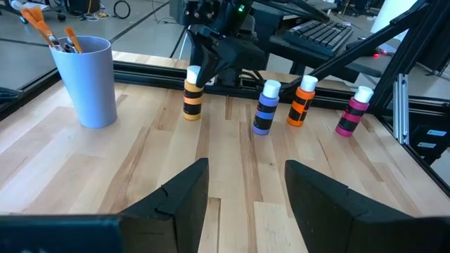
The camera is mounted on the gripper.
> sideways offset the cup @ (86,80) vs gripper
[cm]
Left: 21 cm.
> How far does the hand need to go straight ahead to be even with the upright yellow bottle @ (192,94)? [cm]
30 cm.
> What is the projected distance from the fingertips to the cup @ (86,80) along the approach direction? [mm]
229 mm.
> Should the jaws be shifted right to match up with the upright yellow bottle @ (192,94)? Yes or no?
No.
